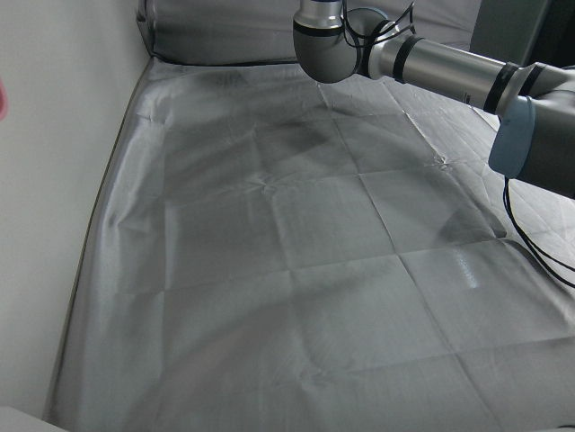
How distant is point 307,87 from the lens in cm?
107.4

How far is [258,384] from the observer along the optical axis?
501 millimetres

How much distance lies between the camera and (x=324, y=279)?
0.620m

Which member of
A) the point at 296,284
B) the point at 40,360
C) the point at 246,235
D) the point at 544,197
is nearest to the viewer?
the point at 40,360

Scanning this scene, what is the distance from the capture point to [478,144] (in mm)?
896

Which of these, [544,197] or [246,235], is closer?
[246,235]

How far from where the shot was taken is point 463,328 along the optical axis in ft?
1.857

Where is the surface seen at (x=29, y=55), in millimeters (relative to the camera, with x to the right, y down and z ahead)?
(-306, -189, 487)

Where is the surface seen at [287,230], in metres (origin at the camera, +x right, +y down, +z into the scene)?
(-0.002, 0.025, 0.691)

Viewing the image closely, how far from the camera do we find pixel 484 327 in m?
0.568

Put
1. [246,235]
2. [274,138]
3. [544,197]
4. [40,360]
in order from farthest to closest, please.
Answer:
1. [274,138]
2. [544,197]
3. [246,235]
4. [40,360]

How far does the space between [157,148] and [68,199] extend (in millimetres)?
280

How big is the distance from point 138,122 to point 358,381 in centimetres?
65.1

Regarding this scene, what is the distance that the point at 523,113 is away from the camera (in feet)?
1.939

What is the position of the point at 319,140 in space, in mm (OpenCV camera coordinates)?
(66, -161, 892)

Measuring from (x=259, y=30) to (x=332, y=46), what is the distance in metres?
0.514

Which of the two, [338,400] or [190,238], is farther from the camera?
[190,238]

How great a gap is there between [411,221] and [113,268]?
0.484m

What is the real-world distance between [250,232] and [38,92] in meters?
0.350

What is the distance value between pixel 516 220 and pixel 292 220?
391 mm

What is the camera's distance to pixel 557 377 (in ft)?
1.701

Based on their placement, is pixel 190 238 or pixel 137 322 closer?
pixel 137 322

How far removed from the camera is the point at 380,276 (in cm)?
62.8
